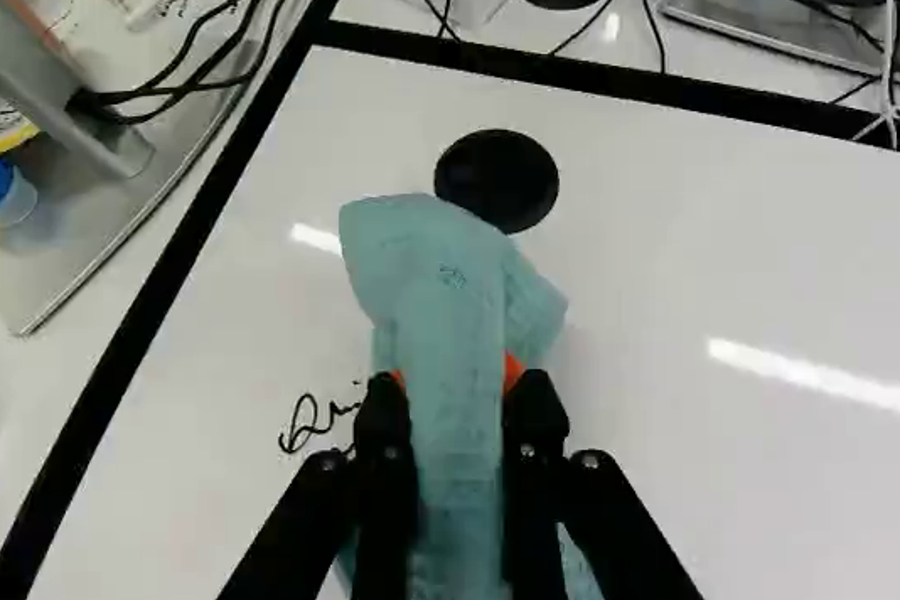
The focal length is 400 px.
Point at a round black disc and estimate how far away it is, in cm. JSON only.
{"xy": [498, 172], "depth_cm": 29.3}
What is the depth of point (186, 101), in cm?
38.1
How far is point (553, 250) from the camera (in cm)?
27.2
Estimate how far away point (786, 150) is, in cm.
29.0
